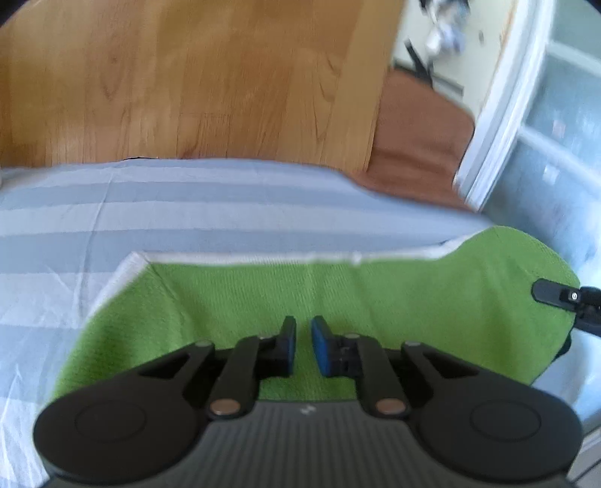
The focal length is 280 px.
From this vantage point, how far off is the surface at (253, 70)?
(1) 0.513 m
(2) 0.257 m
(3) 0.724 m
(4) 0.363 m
(4) 0.363 m
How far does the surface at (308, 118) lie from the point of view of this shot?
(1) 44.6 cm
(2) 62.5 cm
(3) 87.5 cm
(1) 44.6 cm
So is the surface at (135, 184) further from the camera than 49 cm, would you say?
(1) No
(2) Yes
(1) No
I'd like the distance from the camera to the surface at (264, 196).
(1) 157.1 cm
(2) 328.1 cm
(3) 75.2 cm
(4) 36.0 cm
(4) 36.0 cm
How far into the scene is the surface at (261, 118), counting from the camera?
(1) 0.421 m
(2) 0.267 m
(1) 0.421 m
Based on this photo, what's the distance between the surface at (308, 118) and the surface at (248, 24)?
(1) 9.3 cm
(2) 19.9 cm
(2) 19.9 cm
